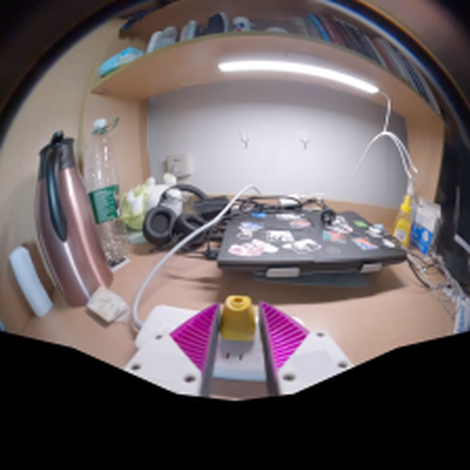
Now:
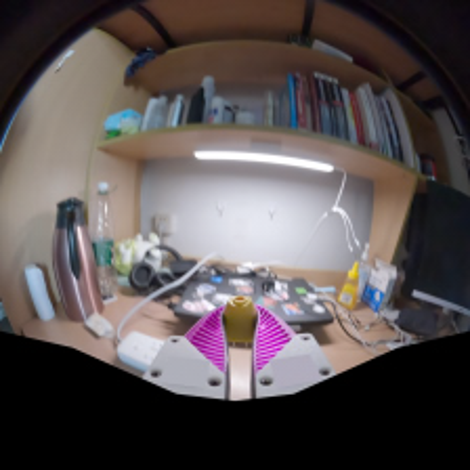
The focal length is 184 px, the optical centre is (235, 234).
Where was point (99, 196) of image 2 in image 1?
[96, 136]
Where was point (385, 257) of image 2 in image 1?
[427, 194]
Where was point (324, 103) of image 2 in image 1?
[352, 37]
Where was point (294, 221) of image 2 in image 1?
[330, 151]
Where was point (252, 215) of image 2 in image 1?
[284, 144]
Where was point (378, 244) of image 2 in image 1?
[418, 181]
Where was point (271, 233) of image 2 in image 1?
[307, 164]
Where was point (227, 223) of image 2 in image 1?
[255, 155]
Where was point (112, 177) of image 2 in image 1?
[111, 119]
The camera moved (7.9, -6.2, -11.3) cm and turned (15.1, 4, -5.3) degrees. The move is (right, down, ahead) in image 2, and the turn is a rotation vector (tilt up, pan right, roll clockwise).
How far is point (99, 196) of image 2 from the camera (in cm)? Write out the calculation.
Same point in image 1: (96, 136)
Lens distortion: too large to triangulate
Depth ≈ 40.5 cm
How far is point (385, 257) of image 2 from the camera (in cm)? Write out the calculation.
Same point in image 1: (427, 194)
Lens distortion: too large to triangulate
Depth ≈ 48.2 cm
